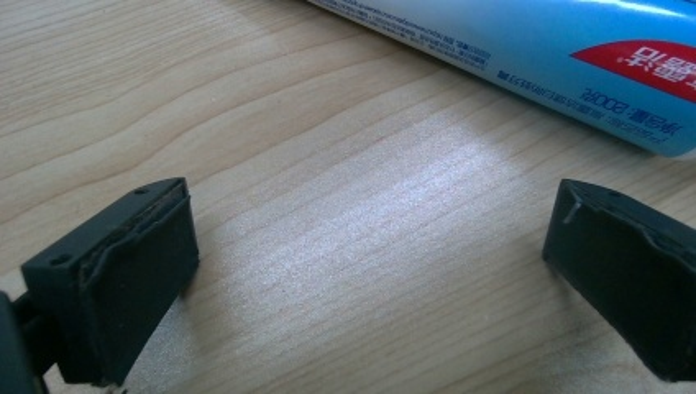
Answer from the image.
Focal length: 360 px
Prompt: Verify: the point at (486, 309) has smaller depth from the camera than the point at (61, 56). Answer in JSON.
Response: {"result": true}

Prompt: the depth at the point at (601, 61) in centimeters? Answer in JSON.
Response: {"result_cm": 9.0}

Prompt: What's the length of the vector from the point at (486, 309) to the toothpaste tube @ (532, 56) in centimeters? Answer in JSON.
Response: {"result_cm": 7.0}

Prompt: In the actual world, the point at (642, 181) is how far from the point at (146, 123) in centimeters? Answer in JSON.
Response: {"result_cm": 15.7}

